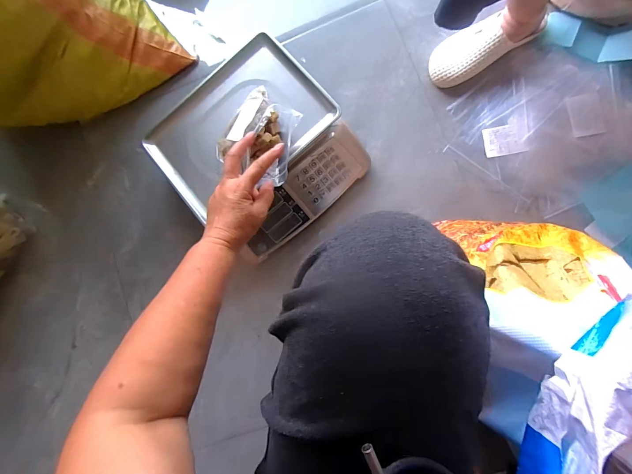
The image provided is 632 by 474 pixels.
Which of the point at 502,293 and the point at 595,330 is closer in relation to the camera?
the point at 595,330

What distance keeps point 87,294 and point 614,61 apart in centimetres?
124.0

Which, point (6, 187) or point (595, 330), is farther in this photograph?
point (6, 187)

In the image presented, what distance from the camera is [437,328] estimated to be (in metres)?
0.202

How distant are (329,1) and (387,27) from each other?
16.0 centimetres

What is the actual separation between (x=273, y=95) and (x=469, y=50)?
40.4cm

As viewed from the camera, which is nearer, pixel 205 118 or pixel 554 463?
pixel 554 463

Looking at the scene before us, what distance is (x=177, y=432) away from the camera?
280 millimetres

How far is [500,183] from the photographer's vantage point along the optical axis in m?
0.643

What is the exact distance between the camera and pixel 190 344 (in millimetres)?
307

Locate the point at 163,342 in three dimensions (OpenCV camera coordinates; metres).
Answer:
(-0.145, 0.100, 0.296)

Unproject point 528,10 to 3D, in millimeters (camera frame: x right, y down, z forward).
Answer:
(383, -410, 564)

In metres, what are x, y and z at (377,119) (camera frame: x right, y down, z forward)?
(0.134, -0.258, 0.685)

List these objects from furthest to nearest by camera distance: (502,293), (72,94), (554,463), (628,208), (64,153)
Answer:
1. (64,153)
2. (72,94)
3. (628,208)
4. (502,293)
5. (554,463)

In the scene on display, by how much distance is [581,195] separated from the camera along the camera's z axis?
611mm

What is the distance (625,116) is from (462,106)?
0.305 meters

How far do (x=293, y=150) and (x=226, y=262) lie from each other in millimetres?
299

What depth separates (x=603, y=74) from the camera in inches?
24.38

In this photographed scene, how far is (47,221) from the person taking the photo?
0.764 metres

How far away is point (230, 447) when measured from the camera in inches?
25.79

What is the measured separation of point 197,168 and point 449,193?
520mm

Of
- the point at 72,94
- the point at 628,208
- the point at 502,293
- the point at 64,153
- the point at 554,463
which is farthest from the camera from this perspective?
the point at 64,153

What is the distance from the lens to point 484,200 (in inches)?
25.21
